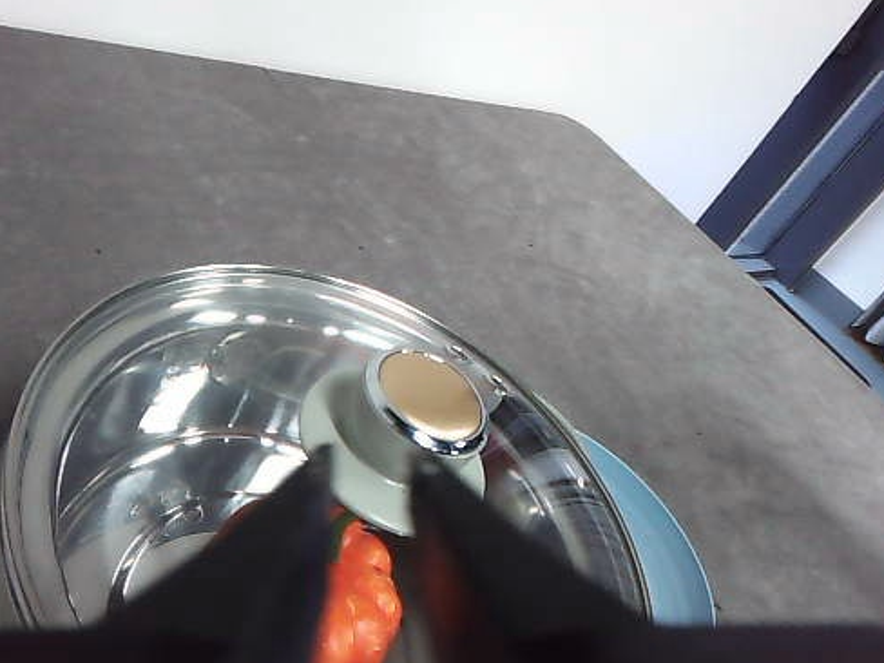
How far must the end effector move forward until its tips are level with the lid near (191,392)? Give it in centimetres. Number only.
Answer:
20.7
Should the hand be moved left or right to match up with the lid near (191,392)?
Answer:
left
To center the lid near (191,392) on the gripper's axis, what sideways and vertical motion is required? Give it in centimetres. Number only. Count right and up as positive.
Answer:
(-7.9, -9.0)
